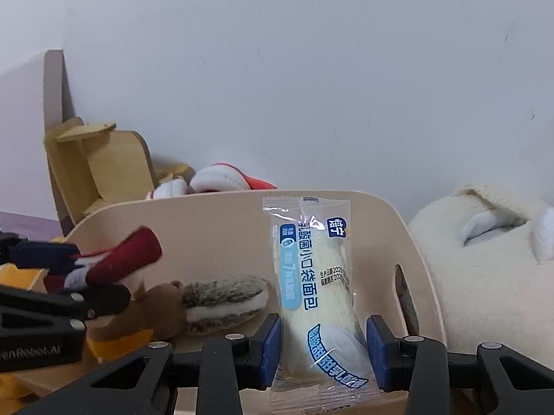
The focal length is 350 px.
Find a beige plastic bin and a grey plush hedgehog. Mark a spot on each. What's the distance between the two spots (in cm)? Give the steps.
Beige plastic bin: at (212, 236), depth ≈ 32.4 cm
Grey plush hedgehog: at (220, 304), depth ≈ 30.1 cm
Gap in the image plane ≈ 6.2 cm
Depth gap = 32.4 − 30.1 = 2.3 cm
Straight-line distance = √(gap in the image plane² + depth gap²) = √(6.2² + 2.3²) = 6.6 cm
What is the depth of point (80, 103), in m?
0.451
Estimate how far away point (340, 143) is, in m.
0.422
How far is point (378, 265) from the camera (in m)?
0.315
